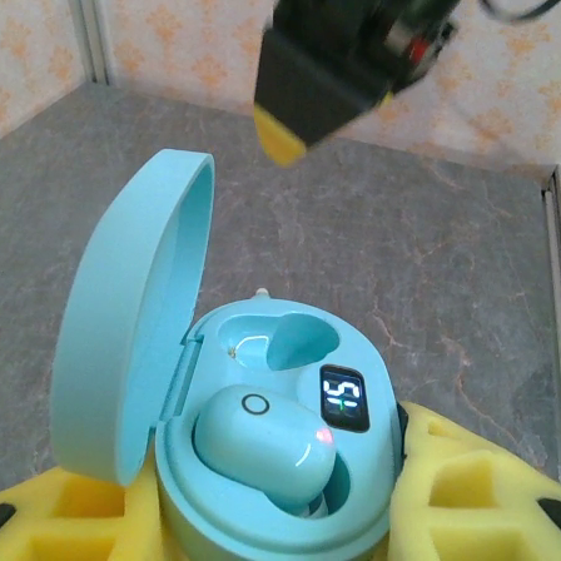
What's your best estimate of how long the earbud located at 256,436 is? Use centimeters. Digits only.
2.0
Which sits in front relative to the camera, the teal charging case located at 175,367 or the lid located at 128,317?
lid
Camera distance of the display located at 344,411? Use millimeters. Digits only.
82
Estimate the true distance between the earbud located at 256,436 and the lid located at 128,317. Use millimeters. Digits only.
27
